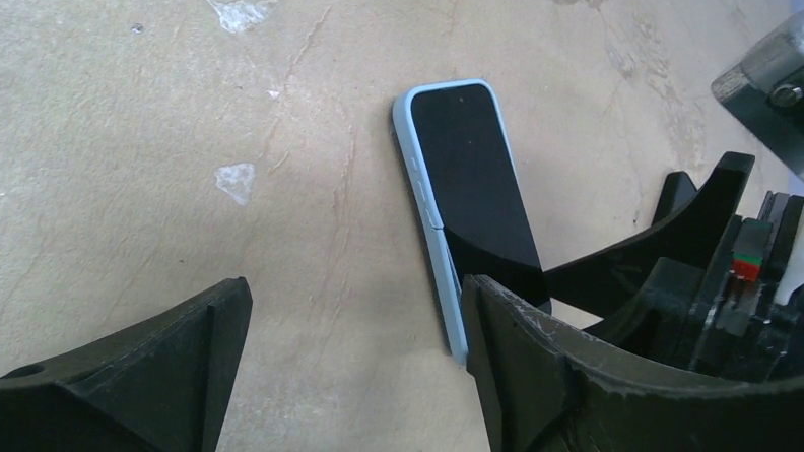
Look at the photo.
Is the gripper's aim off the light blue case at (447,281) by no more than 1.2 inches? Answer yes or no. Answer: no
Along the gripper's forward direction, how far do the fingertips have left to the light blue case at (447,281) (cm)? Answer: 4.0 centimetres
